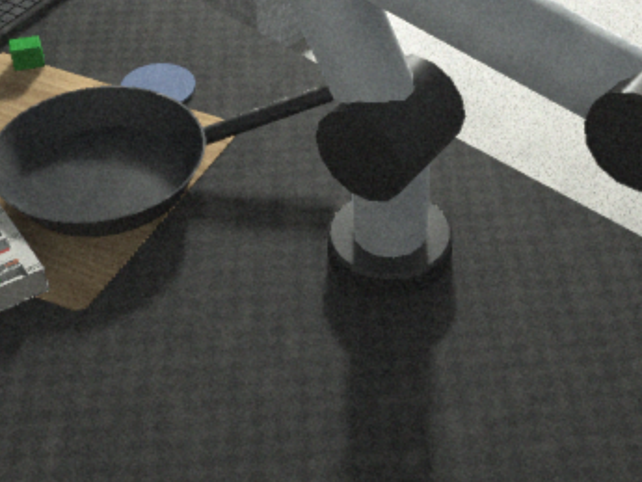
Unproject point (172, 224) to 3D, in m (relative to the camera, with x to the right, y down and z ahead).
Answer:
(-0.165, -0.019, 1.295)

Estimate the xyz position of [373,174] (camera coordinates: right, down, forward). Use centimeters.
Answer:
(5.1, -6.5, 109.5)

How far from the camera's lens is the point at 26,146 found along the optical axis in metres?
1.369

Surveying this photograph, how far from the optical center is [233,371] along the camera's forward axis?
114.2cm

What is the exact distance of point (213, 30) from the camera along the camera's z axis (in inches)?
61.58

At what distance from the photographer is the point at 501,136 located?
8.447 feet

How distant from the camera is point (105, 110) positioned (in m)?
1.408

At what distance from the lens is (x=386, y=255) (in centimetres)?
119.8

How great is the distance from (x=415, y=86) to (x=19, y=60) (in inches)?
24.61

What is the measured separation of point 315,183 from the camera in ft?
4.386

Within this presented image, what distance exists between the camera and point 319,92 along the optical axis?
4.407 feet
